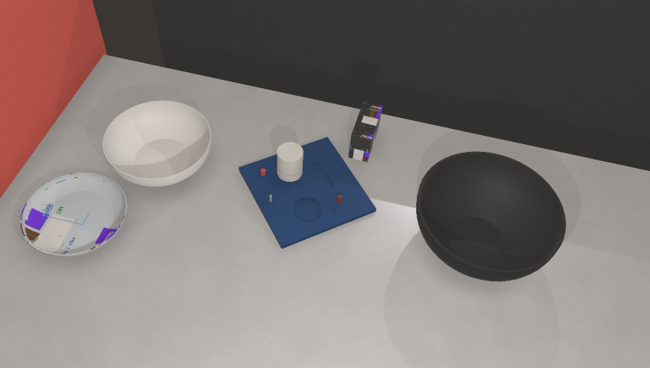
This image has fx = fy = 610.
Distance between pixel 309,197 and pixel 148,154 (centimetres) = 31.7
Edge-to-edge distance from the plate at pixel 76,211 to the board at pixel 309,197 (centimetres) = 20.7
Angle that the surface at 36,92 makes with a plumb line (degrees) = 0
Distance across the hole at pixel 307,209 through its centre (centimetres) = 5.3
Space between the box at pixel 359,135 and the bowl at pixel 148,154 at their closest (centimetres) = 25.5
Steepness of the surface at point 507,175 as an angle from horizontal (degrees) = 71
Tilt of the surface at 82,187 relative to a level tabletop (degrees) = 21
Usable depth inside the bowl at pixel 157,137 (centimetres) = 5.8
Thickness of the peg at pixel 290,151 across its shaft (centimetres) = 4.7
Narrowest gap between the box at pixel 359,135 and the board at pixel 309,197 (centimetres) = 1.6
